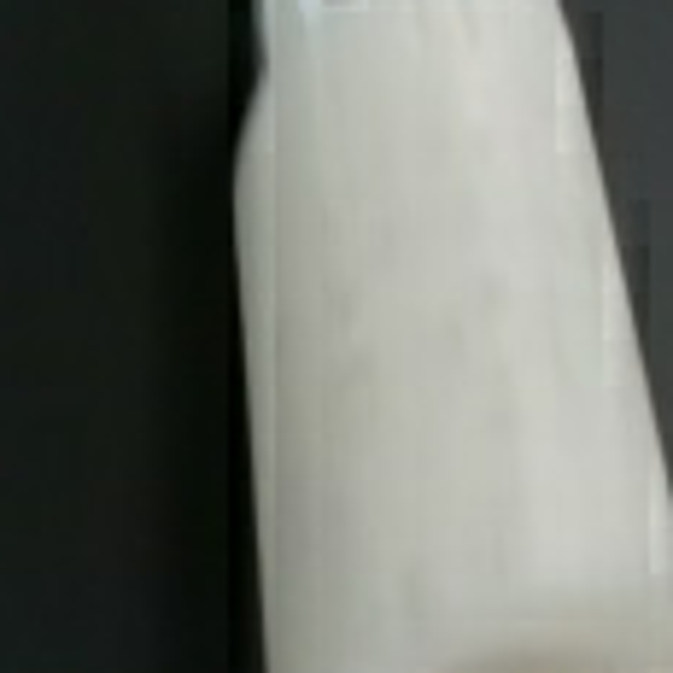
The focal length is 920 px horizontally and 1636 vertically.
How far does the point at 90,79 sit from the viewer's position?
0.457ft

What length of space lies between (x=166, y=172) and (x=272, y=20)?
40 millimetres

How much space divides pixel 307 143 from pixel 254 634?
0.045 meters

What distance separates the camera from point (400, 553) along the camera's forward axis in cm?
7.9

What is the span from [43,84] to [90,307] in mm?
23

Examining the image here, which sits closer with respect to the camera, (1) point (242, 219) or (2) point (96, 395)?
(1) point (242, 219)

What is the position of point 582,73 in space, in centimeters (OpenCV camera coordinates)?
(3.8, -2.3, 14.4)

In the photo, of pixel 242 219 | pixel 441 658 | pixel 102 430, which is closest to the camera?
pixel 441 658

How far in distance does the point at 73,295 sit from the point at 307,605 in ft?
0.202

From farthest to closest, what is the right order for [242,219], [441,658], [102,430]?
[102,430], [242,219], [441,658]

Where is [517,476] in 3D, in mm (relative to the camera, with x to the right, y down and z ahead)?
(15, 7, 79)

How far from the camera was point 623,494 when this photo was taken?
8.2cm

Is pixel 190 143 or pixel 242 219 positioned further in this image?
pixel 190 143

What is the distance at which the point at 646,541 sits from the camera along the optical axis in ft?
0.267

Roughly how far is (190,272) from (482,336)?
6.1 centimetres

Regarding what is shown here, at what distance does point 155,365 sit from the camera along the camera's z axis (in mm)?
129

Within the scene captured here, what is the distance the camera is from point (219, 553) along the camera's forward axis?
12.4cm

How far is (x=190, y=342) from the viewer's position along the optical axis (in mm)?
130

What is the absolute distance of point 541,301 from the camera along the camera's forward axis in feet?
0.279

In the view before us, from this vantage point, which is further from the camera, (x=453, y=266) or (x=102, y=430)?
(x=102, y=430)

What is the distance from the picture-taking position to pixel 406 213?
0.286ft

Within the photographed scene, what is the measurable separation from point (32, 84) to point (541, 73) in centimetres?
8.0

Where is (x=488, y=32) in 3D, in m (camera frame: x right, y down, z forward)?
(0.015, -0.017, 0.094)
